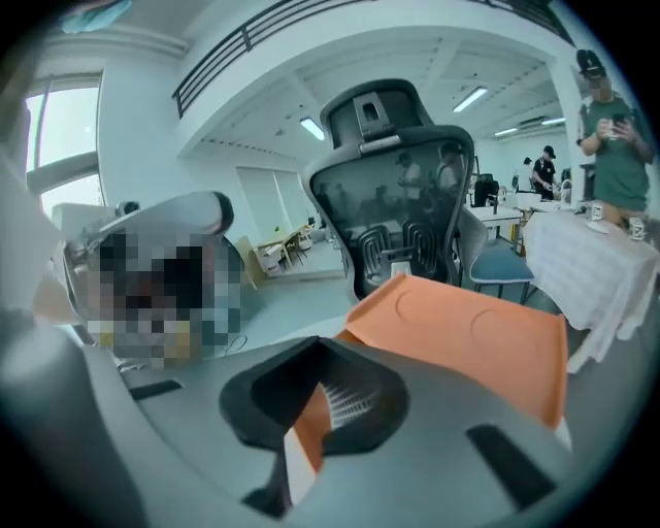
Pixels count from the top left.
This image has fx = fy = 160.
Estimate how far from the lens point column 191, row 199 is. Its depth is about 6.7 cm.
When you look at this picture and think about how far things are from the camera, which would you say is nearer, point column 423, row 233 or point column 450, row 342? That's point column 450, row 342.
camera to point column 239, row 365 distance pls 6.3 cm.
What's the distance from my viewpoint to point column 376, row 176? Point column 376, row 176 sits about 38.6 cm away.
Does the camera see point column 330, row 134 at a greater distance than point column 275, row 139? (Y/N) N
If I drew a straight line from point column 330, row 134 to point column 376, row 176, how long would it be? Looks like 19.6 cm.
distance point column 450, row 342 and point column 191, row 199 About 24.6 cm.
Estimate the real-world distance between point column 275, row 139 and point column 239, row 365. Somewhere around 410.3 cm.
